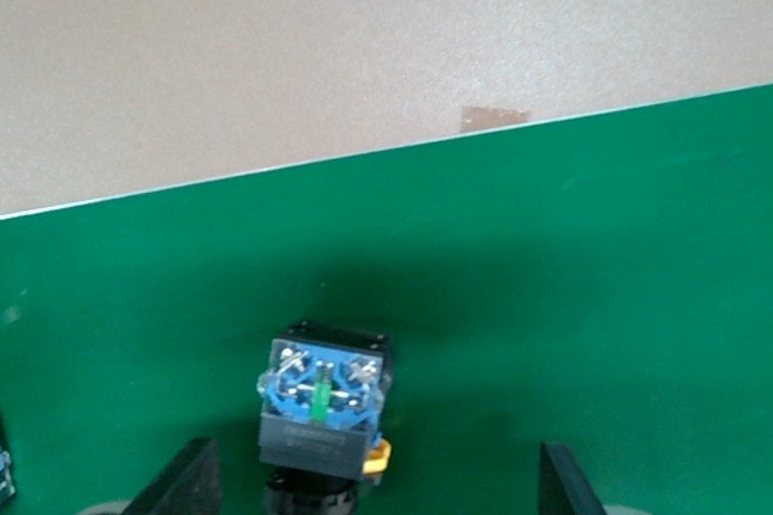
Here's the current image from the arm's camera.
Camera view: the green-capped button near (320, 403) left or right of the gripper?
Left
